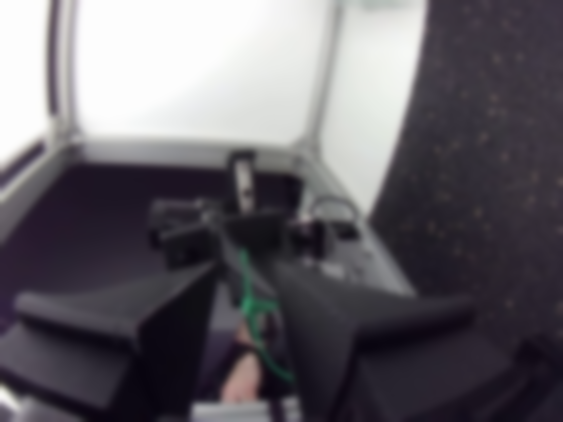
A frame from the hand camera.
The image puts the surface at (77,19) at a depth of 42 cm.
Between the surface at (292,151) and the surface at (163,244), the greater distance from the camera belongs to the surface at (292,151).
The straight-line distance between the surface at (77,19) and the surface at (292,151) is 76 cm.
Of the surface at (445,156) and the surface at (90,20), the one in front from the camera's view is the surface at (445,156).
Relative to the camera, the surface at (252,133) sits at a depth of 76 cm.
